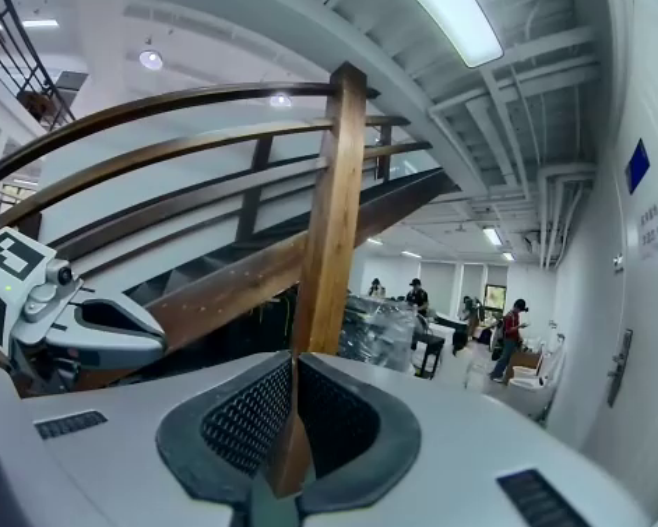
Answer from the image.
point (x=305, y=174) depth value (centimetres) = 82.1
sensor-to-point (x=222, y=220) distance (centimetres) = 187.3
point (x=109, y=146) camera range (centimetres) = 108.5
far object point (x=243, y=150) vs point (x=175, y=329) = point (x=243, y=150)
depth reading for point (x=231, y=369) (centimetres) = 8.5
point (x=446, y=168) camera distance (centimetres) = 182.8
